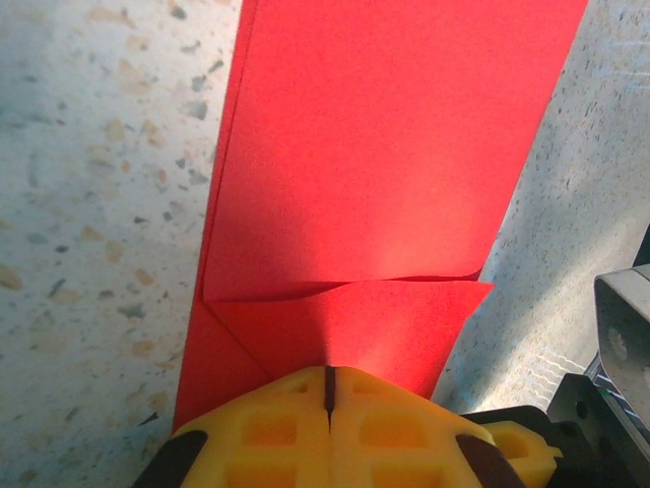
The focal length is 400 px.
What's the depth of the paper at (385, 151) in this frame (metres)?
about 0.083 m
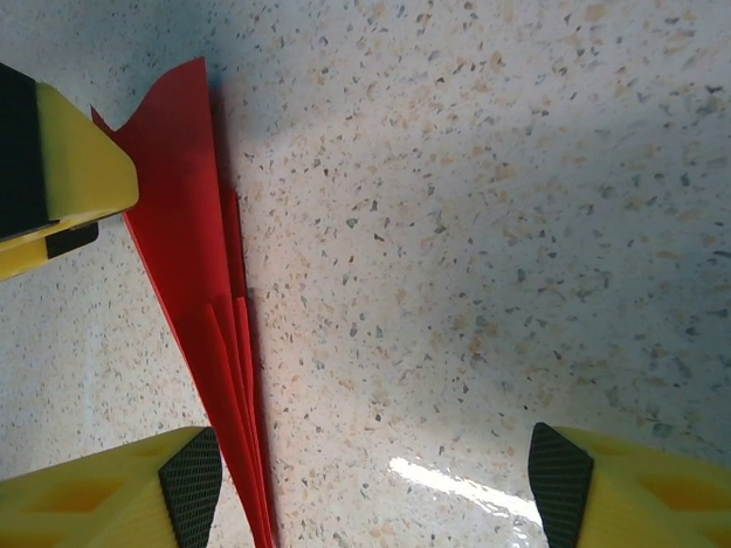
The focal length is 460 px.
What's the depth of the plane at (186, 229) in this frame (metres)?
about 0.184 m
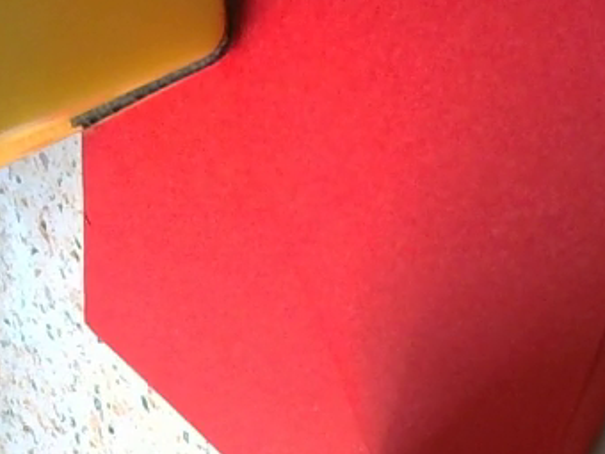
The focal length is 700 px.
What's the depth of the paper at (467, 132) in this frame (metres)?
about 0.067 m
